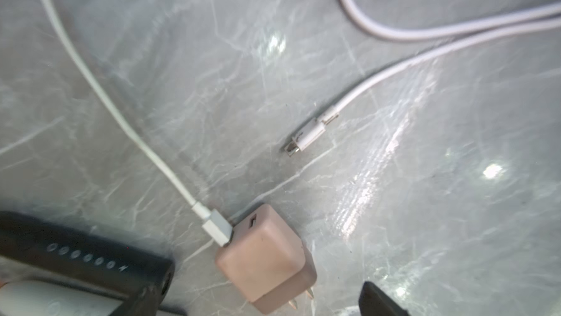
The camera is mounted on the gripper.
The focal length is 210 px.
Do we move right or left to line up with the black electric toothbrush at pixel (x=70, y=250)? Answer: left
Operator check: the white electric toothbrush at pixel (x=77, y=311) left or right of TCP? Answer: left
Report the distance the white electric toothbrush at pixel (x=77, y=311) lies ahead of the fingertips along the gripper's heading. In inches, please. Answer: approximately 1.1 in
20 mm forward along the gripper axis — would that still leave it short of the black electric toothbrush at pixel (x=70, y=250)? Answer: yes
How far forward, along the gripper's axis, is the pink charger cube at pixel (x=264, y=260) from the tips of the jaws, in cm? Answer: approximately 2.0 cm
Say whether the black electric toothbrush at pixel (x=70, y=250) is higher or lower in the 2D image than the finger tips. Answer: higher
